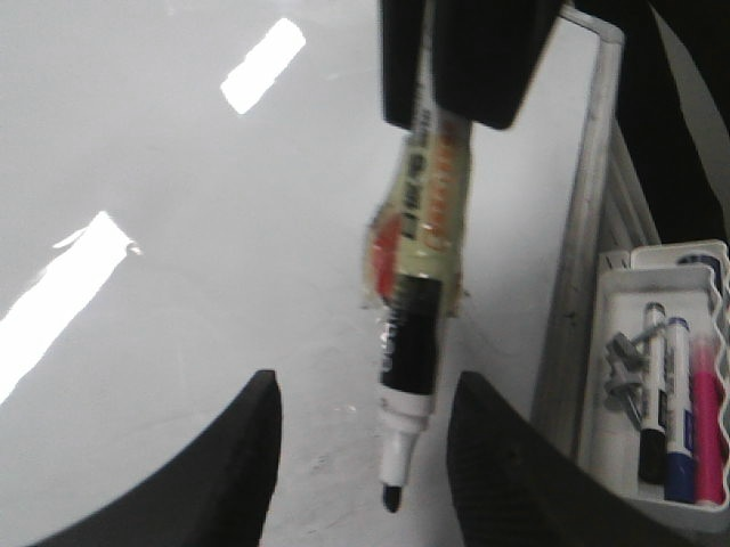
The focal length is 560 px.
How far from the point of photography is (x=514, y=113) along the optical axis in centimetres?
13.1

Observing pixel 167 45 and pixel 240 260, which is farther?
pixel 167 45

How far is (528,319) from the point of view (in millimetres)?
274

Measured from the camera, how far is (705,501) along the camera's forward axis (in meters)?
0.33

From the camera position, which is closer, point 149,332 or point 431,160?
point 431,160

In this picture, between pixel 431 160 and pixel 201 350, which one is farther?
pixel 201 350

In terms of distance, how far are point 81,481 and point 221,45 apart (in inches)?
10.00

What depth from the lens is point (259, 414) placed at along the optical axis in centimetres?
9.2

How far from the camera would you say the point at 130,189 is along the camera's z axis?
257 millimetres

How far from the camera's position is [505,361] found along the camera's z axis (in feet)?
0.84

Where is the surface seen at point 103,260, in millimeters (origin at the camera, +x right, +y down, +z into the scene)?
(-107, 4, 231)

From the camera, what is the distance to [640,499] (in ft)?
1.12

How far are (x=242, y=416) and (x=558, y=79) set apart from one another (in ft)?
1.33

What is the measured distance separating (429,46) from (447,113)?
0.62 inches

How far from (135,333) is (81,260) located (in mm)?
40

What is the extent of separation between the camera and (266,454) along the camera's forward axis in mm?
97

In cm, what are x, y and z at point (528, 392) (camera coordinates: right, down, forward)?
(7.2, 6.2, 24.8)

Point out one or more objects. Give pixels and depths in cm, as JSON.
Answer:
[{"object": "white tray", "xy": [616, 376], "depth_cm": 40.9}, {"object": "black marker", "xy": [653, 386], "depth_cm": 39.8}]
